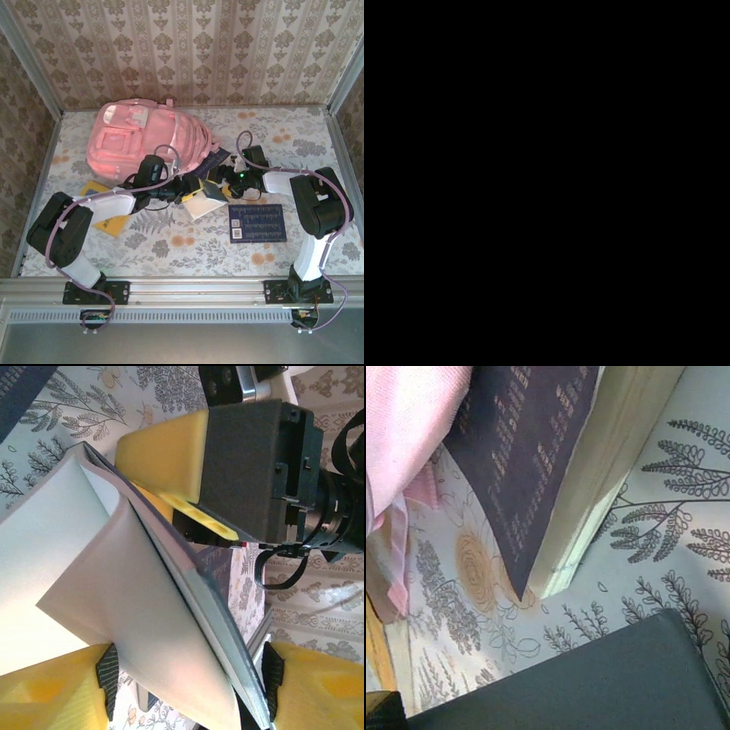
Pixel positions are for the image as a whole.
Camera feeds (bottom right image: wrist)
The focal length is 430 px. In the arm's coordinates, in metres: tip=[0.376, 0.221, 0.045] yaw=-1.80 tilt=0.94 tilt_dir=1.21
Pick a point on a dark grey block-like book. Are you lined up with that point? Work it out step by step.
Dark grey block-like book: pixel (584, 688)
Spot straight below the gripper: (575, 707)
Offset right in the image ≈ -0.001 m
Offset up in the image ≈ 0.002 m
Image right, in the arm's axes = (cos(yaw), sin(yaw)) = (cos(-1.80), sin(-1.80)) = (-0.227, -0.974)
Image up, in the arm's axes = (-sin(yaw), cos(yaw)) = (0.974, -0.227)
Move = offset right × image right + offset up × image up = -0.001 × (-0.227, -0.974) + 0.002 × (0.974, -0.227) = (0.002, 0.001) m
Target = tip + move = (0.376, 0.221) + (0.002, 0.001) = (0.378, 0.222) m
Length of the move = √(0.002² + 0.001²) = 0.002 m
Lined up (within 0.02 m)? 0.002 < 0.02, so yes
